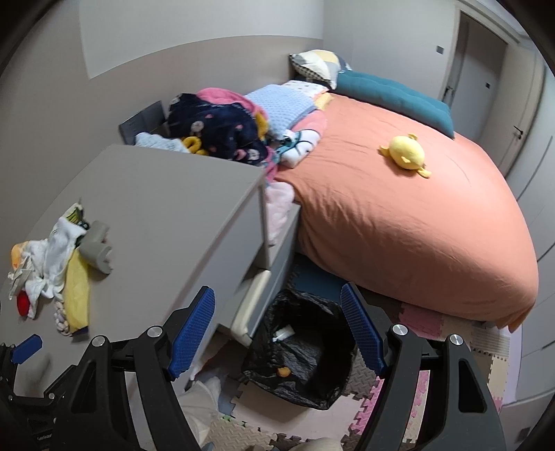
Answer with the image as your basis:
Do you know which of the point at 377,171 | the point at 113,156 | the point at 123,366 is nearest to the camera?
the point at 123,366

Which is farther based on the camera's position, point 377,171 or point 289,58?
point 289,58

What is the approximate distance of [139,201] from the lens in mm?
288

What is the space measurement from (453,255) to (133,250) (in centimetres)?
93.4

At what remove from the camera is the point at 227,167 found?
0.330 metres

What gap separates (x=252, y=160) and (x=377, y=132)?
0.867 m

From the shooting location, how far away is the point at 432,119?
1186 mm

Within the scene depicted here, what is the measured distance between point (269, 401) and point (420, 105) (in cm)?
213.6

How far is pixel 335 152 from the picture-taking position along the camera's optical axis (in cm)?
85.0

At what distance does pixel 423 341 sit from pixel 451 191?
1.071 metres

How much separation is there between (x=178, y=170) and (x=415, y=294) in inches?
39.68

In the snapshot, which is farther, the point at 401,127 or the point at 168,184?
the point at 401,127

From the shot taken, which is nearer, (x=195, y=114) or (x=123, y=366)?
(x=123, y=366)

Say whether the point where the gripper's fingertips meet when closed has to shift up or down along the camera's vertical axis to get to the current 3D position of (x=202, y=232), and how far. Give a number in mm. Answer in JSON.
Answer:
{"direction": "up", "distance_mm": 37}

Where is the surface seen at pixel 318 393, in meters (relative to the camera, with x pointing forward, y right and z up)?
(0.574, 0.143, -0.551)

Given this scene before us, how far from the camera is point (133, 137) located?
0.497 m

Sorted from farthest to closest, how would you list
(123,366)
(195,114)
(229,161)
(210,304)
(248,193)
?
(195,114) → (229,161) → (248,193) → (210,304) → (123,366)

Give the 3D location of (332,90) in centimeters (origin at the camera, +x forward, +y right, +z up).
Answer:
(139.6, 44.8, 114.8)

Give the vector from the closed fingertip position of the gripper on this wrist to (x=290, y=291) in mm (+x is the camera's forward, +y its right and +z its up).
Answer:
(615, 48, -172)

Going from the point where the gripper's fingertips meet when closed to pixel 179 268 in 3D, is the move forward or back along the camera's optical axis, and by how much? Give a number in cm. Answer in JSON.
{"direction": "forward", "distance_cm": 9.3}

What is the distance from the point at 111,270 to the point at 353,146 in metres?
1.005

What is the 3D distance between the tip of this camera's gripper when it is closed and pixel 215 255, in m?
0.153

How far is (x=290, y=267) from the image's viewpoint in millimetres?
995

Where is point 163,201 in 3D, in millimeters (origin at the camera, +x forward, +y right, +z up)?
(287, -171, 49)

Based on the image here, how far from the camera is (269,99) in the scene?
0.792 m

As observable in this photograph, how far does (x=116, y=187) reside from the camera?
0.313 meters

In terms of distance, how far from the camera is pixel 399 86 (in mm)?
1276
